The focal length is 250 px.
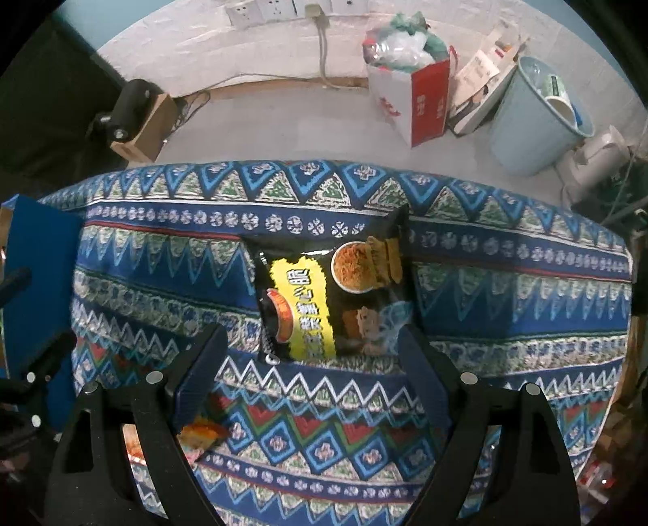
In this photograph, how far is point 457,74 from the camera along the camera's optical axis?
368 millimetres

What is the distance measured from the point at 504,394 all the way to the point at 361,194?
121 millimetres

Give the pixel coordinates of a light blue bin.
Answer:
[535,117]

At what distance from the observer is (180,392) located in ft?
0.20

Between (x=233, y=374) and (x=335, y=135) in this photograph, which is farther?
(x=335, y=135)

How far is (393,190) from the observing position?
0.13 m

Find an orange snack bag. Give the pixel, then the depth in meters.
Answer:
(201,435), 0.131 meters

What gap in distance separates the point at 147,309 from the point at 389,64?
471 mm

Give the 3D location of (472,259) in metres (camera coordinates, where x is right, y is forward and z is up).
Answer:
(0.093, 0.127, 0.002)

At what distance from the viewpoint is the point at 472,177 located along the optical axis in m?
0.47

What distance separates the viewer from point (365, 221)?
0.14 m

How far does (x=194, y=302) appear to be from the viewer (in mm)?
161

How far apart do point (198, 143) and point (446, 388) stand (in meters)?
0.76

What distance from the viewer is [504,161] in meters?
0.45

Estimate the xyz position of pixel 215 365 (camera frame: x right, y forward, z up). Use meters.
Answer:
(-0.041, 0.090, -0.042)

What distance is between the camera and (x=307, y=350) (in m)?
0.12

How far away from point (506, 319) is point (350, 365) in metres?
0.11

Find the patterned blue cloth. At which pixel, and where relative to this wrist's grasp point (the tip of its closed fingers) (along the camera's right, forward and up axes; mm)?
(506, 291), offset (121, -5, 19)

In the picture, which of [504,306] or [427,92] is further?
[427,92]

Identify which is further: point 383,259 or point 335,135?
point 335,135
